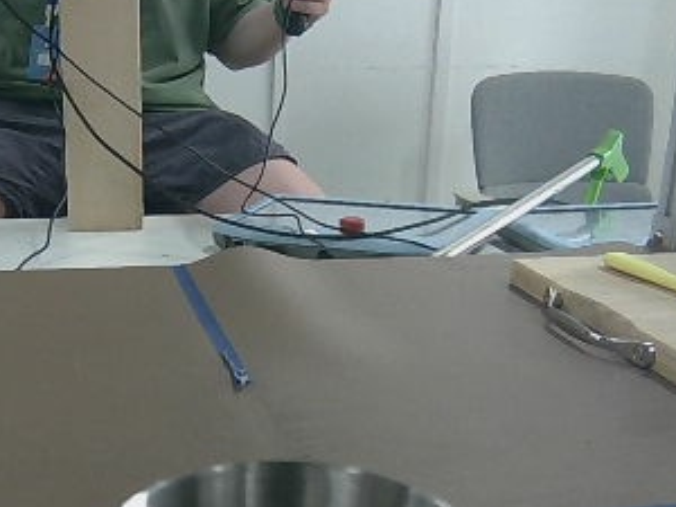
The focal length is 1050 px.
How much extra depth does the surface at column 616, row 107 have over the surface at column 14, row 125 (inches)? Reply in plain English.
The surface at column 616, row 107 is farther from the camera than the surface at column 14, row 125 by 38.8 inches.
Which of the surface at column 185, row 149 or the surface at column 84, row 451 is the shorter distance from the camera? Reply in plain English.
Checking the surface at column 185, row 149 against the surface at column 84, row 451, the one with less depth is the surface at column 84, row 451.
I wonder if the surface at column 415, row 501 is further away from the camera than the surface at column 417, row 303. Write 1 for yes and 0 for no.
0
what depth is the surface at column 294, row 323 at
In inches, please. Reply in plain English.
The surface at column 294, row 323 is at a depth of 24.1 inches.
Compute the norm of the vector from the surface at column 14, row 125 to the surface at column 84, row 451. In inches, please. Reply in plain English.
Going straight from the surface at column 14, row 125 to the surface at column 84, row 451 covers 48.2 inches.
